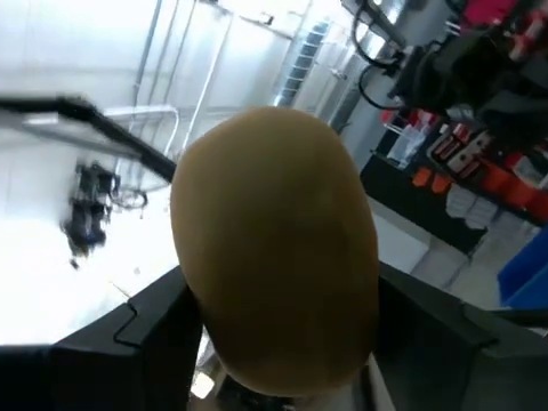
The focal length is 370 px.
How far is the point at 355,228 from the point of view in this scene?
0.08 meters

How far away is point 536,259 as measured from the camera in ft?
7.42

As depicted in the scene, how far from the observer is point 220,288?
7.9 centimetres

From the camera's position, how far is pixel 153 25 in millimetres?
2405

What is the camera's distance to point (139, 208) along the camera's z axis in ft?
10.77

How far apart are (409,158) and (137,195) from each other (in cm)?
224.5

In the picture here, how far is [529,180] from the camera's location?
7.215 feet

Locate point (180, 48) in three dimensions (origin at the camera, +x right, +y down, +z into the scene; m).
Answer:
(-0.696, -1.168, 2.701)

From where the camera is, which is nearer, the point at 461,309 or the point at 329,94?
the point at 461,309

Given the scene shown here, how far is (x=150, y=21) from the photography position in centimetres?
237.4

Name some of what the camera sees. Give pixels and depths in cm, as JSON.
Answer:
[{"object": "brown-green oval fruit", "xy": [274, 239], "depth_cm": 7.7}]

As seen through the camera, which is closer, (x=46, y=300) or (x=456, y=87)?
(x=456, y=87)

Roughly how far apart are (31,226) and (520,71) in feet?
9.28

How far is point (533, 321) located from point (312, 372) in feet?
1.91

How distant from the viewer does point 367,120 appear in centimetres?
505.9

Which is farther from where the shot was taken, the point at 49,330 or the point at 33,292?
the point at 49,330

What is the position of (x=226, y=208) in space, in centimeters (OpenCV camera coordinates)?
(-1.0, 0.1, 7.6)

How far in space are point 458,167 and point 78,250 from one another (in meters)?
2.87
